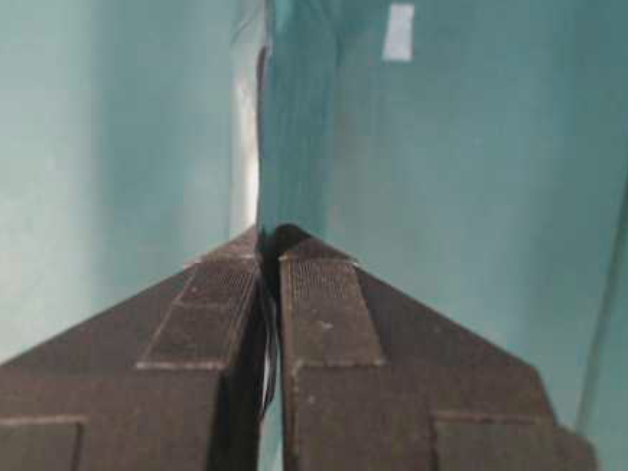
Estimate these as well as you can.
Query: Say the depth of the spot at pixel <117, 312>. Tell me briefly.
Result: Looking through the camera, the spot at pixel <117, 312> is about 10.7cm away.
Query: Say the depth of the spot at pixel <553, 122>. Tell me briefly.
Result: Looking through the camera, the spot at pixel <553, 122> is about 32.6cm away.
Query: Say the depth of the spot at pixel <475, 49>. Tell me briefly.
Result: Looking through the camera, the spot at pixel <475, 49> is about 31.4cm away.
Query: Say the depth of the spot at pixel <253, 246>. Tell me briefly.
Result: Looking through the camera, the spot at pixel <253, 246> is about 13.7cm away.
Query: Say the depth of the spot at pixel <537, 445>. Tell me briefly.
Result: Looking through the camera, the spot at pixel <537, 445> is about 7.9cm away.
